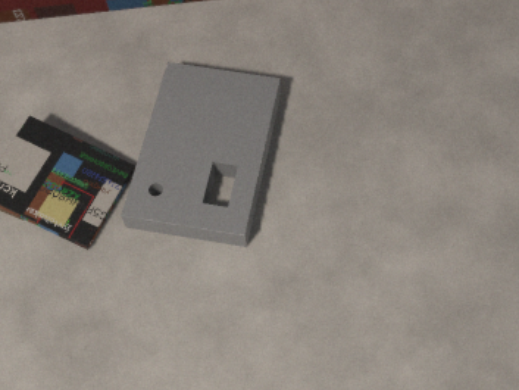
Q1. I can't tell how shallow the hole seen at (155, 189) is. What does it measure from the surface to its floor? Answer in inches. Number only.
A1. 0.6

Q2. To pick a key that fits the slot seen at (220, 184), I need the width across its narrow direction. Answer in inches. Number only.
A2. 0.9

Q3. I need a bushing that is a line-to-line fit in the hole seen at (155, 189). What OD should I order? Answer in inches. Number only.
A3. 0.5

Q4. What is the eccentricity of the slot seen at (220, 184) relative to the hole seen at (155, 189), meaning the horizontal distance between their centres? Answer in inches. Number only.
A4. 2.1

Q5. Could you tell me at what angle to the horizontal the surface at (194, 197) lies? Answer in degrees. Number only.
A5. 1

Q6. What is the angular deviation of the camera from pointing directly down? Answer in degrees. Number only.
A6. 27

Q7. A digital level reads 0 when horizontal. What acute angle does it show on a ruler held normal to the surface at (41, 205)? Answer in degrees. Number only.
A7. 80

